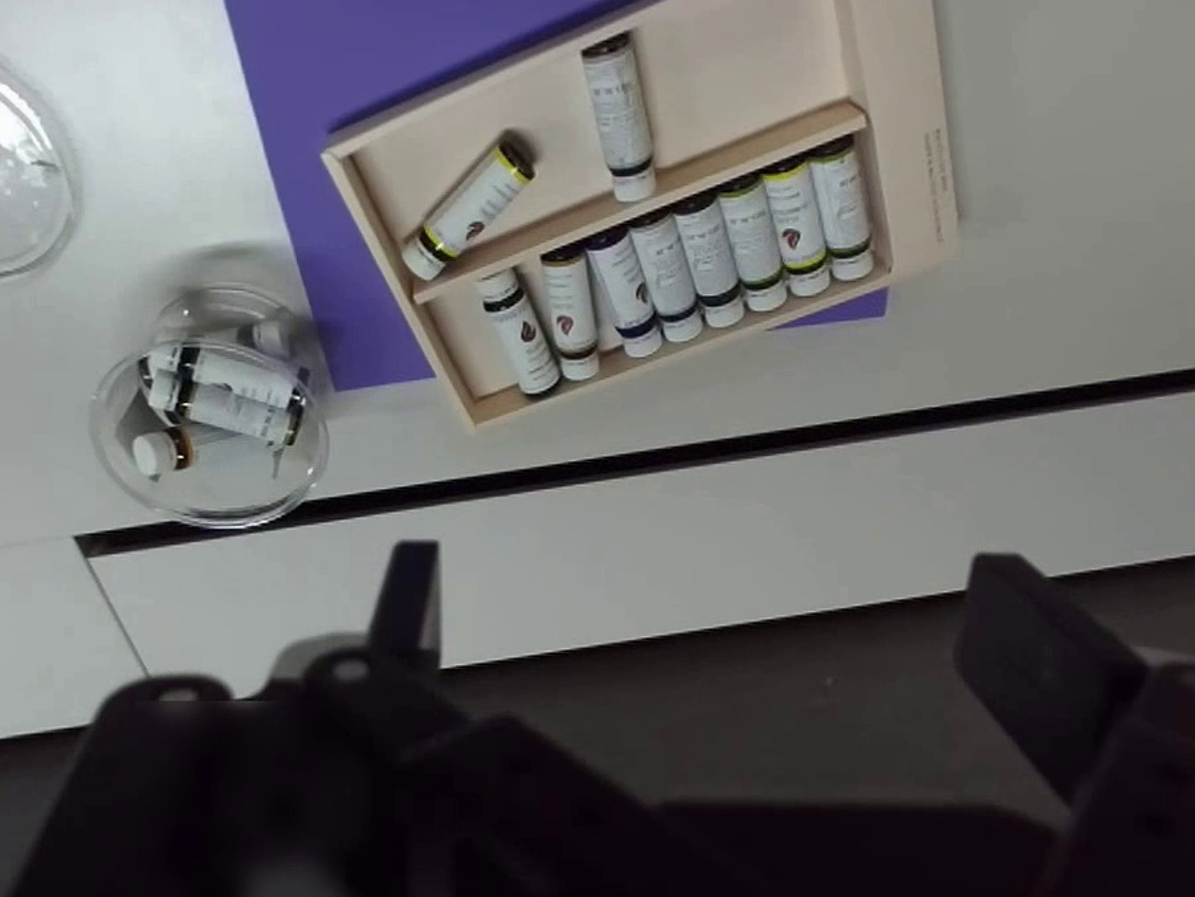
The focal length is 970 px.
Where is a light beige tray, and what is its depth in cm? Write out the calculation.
Pixel: (780, 66)
Opposite edges: (385, 278), (940, 82)
Apparent size = sqrt((940 - 385)^2 + (278 - 82)^2) = 589 px
Physical size ≈ 28.7 cm
Depth = focal length * physical size / apparent size = 970 * 28.7 / 589 = 47.3 cm
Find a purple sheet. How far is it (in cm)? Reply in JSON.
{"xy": [345, 51], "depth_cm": 45.8}
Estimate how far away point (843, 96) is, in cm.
49.0
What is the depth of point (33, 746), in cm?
74.2
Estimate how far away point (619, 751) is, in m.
0.69
